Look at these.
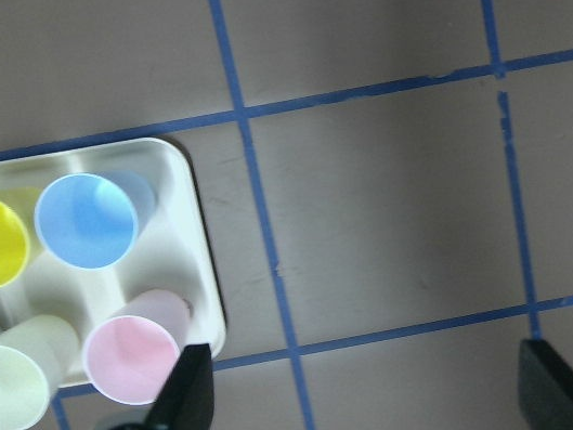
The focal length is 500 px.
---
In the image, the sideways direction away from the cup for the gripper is right.
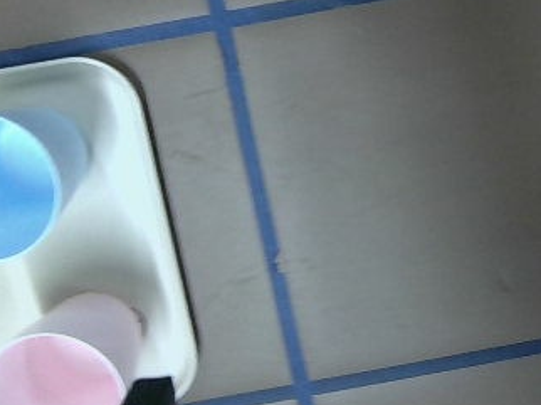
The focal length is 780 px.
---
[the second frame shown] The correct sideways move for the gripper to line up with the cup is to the left.
